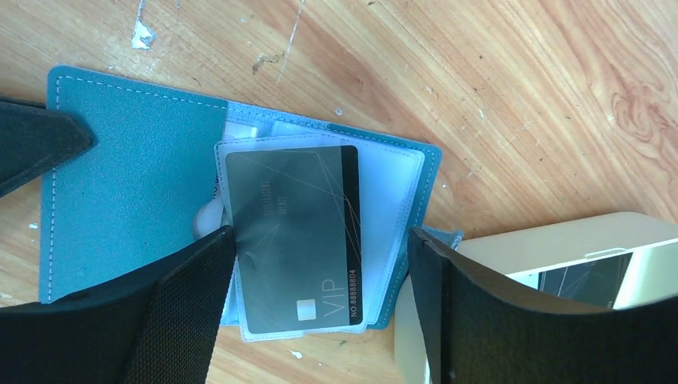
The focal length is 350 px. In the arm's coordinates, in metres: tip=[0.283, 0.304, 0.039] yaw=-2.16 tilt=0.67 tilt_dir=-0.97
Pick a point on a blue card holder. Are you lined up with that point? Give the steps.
Blue card holder: at (128, 194)
Spot straight below the gripper: (320, 233)
Error right in the picture ~ -0.077 m
Error up in the picture ~ 0.020 m
Picture right, in the arm's axes = (cos(yaw), sin(yaw)) = (cos(-2.16), sin(-2.16)) = (-0.556, -0.831)
Picture up, in the arm's axes = (-sin(yaw), cos(yaw)) = (0.831, -0.556)
Move = error right * picture right + error up * picture up = -0.077 * (-0.556, -0.831) + 0.020 * (0.831, -0.556) = (0.059, 0.053) m
New position = tip + move = (0.283, 0.304) + (0.059, 0.053) = (0.342, 0.357) m
Length of the move = sqrt(0.059**2 + 0.053**2) = 0.079 m
Lined up (within 0.02 m)? 0.079 >= 0.02, so no
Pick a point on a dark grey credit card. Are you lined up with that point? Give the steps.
Dark grey credit card: at (293, 186)
Spot straight below the gripper: (320, 233)
Error right in the picture ~ -0.012 m
Error up in the picture ~ 0.021 m
Picture right, in the arm's axes = (cos(yaw), sin(yaw)) = (cos(-2.16), sin(-2.16)) = (-0.556, -0.831)
Picture up, in the arm's axes = (-sin(yaw), cos(yaw)) = (0.831, -0.556)
Move = error right * picture right + error up * picture up = -0.012 * (-0.556, -0.831) + 0.021 * (0.831, -0.556) = (0.024, -0.002) m
New position = tip + move = (0.283, 0.304) + (0.024, -0.002) = (0.307, 0.302) m
Length of the move = sqrt(0.024**2 + (-0.002)**2) = 0.024 m
Lined up (within 0.02 m)? 0.024 >= 0.02, so no
